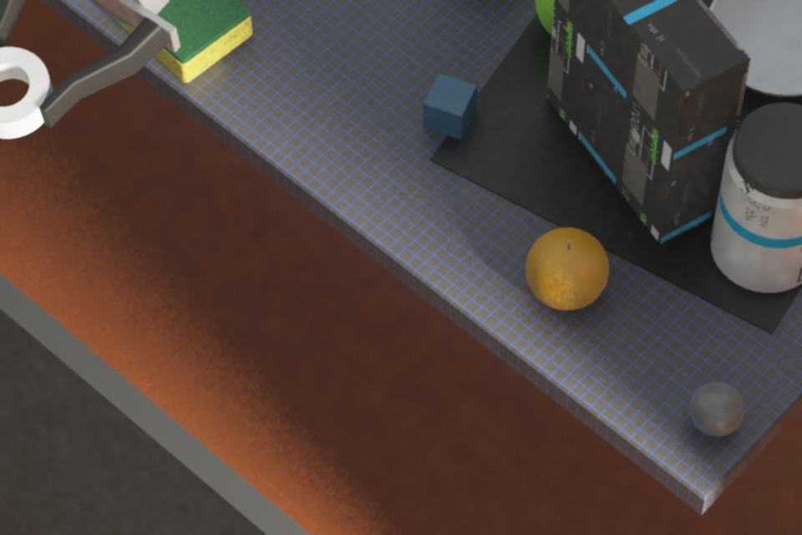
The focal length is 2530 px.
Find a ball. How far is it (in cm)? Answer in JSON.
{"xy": [717, 409], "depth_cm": 186.4}
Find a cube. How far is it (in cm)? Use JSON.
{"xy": [449, 106], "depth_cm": 201.1}
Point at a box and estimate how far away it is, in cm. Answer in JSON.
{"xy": [651, 100], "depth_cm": 186.6}
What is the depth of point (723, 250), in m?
1.94
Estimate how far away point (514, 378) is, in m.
2.77
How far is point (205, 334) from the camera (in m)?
2.81
